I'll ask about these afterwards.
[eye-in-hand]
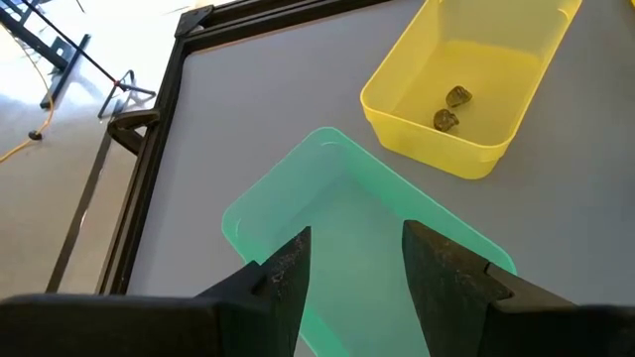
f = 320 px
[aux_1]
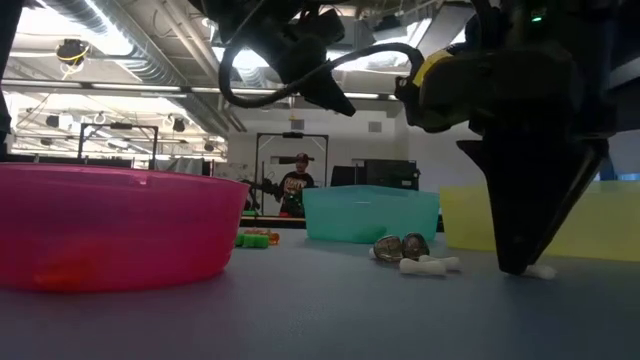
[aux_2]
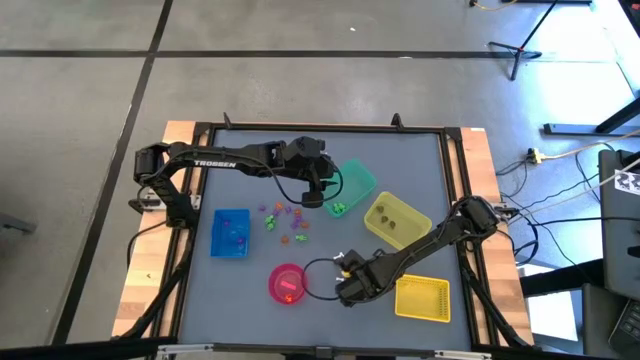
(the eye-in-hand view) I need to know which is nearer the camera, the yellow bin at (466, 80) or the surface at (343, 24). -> yellow bin at (466, 80)
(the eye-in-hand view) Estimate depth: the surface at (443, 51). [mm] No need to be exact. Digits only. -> 364
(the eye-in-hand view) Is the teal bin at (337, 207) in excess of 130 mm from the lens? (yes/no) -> yes
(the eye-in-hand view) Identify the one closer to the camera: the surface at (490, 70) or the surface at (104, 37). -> surface at (490, 70)
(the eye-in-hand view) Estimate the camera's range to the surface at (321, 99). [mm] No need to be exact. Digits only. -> 381
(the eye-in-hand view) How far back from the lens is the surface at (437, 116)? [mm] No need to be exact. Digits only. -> 316
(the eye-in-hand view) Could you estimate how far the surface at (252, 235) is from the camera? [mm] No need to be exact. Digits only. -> 288
